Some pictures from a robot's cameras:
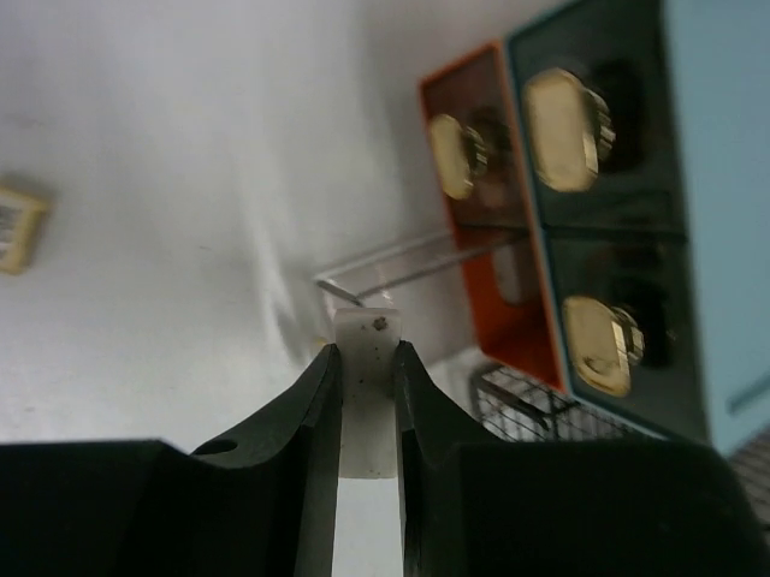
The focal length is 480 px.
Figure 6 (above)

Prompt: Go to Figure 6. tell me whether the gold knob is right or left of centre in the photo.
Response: Right

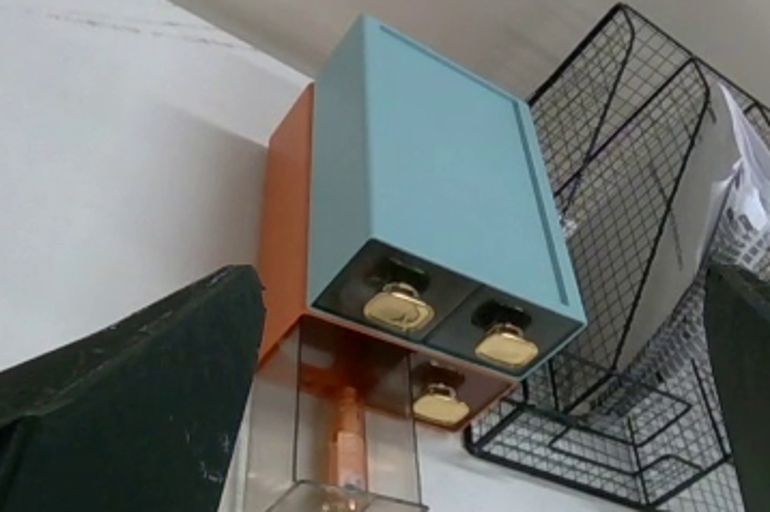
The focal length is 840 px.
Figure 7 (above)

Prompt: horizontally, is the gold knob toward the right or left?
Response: Right

